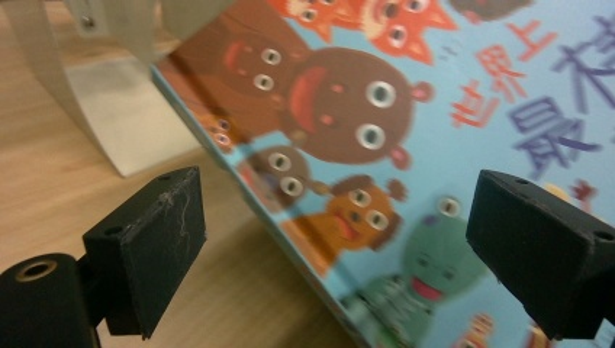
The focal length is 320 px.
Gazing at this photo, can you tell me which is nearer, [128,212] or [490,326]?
[128,212]

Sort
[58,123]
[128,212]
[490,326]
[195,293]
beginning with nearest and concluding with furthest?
1. [128,212]
2. [490,326]
3. [195,293]
4. [58,123]

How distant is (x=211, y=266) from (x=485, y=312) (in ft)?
0.416

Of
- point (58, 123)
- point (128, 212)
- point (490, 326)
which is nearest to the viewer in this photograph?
point (128, 212)

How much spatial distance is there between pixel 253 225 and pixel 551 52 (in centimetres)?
15.9

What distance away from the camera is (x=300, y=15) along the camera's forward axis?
11.2 cm

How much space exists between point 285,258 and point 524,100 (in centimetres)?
13.3

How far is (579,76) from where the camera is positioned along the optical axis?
11.3 cm

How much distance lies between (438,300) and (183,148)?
18.8 cm

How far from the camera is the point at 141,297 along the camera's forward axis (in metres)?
0.063

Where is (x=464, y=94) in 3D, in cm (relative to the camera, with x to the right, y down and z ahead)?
(5.5, -2.8, 10.9)

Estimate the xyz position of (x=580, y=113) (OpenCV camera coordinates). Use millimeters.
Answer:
(99, -21, 112)

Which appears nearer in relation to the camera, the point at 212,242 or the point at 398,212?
the point at 398,212

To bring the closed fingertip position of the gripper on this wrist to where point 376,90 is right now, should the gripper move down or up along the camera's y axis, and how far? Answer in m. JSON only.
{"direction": "up", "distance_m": 0.036}

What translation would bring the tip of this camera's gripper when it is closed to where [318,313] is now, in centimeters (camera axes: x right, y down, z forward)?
(-0.4, 6.5, 4.7)

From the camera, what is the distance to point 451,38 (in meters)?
0.113

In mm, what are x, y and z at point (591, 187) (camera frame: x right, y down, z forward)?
(100, 5, 109)

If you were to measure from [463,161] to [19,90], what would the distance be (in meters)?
0.296

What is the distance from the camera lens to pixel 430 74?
0.111m

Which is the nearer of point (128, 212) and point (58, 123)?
point (128, 212)

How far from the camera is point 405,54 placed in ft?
0.366

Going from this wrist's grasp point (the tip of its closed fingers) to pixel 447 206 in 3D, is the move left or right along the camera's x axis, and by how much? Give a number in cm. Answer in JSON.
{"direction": "right", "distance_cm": 3.7}

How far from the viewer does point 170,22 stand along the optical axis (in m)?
0.283

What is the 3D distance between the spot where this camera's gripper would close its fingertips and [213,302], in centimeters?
9.2

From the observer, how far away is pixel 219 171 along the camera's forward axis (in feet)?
0.677

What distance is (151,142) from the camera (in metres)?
0.220

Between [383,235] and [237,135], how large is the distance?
6.1 cm
